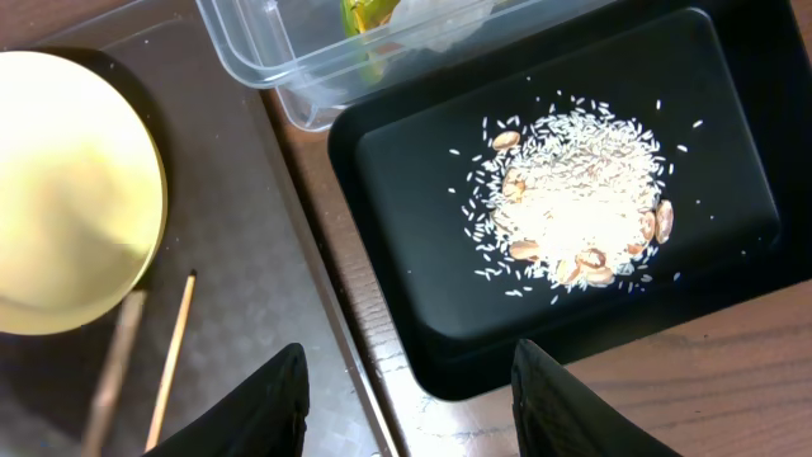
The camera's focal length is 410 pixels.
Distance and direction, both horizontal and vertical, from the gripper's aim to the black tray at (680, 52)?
Roughly 18.1 centimetres right and 6.4 centimetres up.

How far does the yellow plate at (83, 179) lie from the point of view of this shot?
I'd estimate 28.4 centimetres.

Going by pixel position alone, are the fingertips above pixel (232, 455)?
Yes.

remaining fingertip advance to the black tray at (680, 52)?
Close to 22.0 centimetres.

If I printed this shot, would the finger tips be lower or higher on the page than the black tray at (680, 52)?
In the shot, the finger tips appear lower than the black tray at (680, 52).

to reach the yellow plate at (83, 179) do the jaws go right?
no

